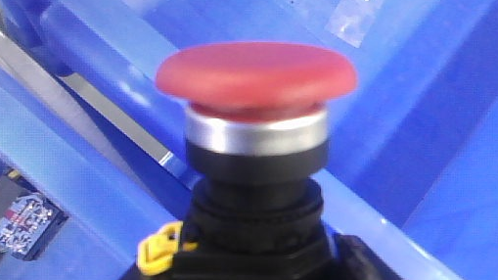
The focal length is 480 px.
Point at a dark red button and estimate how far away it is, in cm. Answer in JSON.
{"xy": [234, 80], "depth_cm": 8.6}
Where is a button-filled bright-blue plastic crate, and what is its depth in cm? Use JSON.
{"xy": [446, 146], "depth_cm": 36.2}
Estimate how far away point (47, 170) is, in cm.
16.4
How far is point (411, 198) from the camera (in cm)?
34.8
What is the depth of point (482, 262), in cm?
21.2
